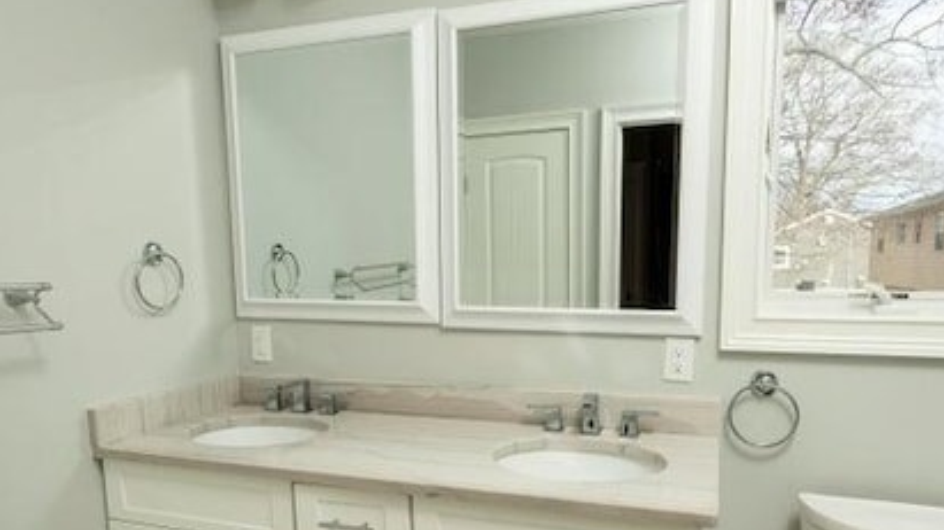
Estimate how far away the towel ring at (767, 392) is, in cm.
152.8
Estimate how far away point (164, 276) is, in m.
1.722
